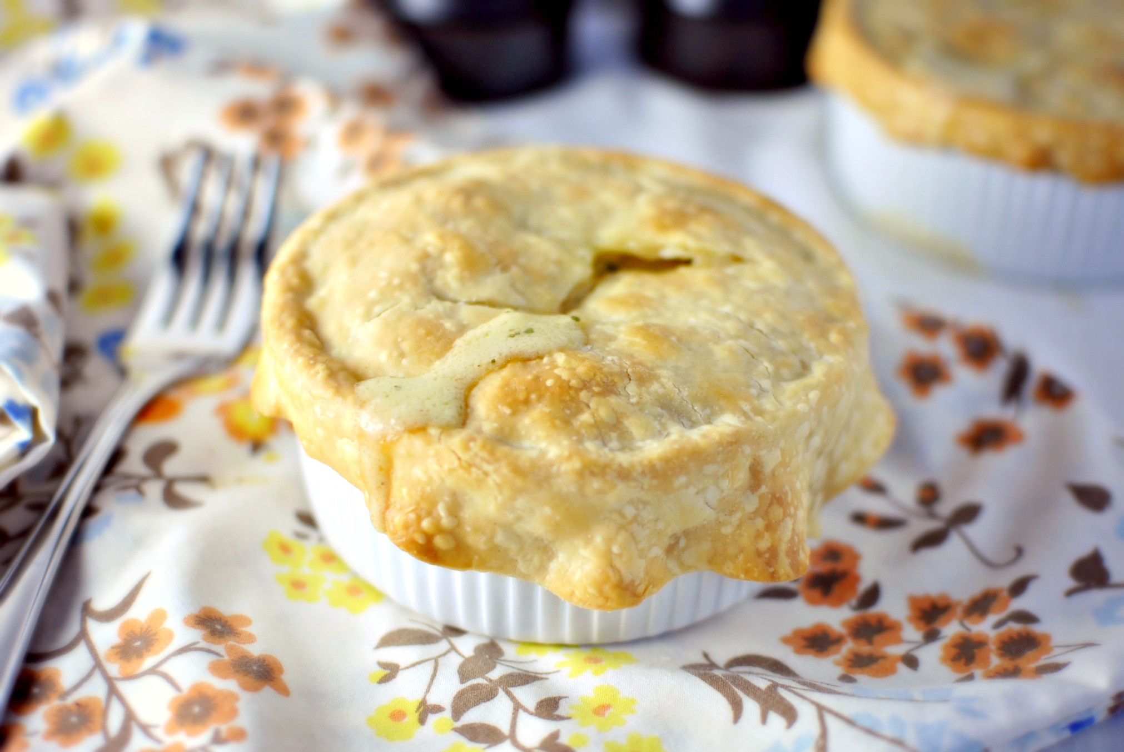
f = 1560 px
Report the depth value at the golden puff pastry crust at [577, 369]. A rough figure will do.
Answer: 29 cm
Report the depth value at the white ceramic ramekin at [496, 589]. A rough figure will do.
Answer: 30 cm
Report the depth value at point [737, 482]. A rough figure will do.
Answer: 29 cm
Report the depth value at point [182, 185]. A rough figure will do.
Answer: 43 cm
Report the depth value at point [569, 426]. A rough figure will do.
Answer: 28 cm
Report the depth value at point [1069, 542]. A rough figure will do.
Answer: 33 cm
